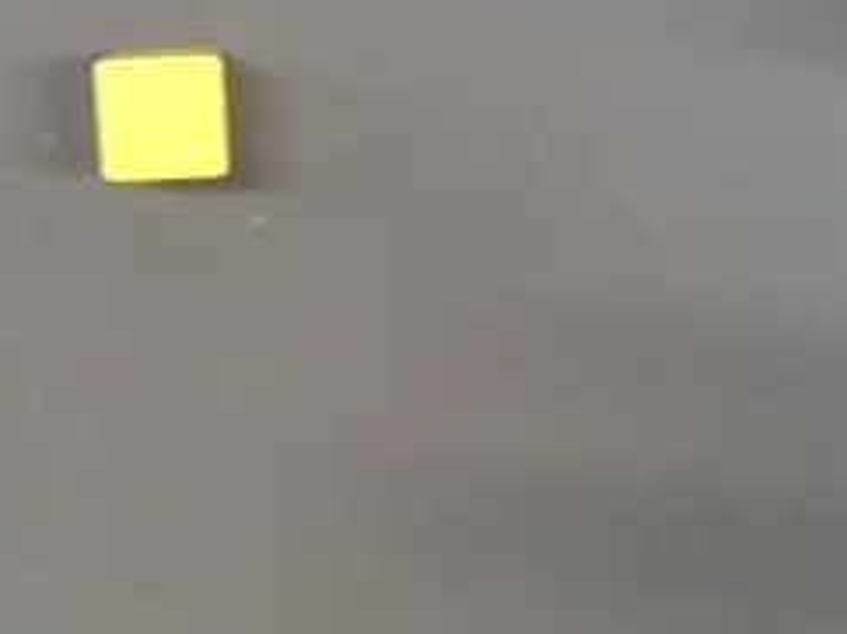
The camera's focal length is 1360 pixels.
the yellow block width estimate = 52 mm
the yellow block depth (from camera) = 542 mm
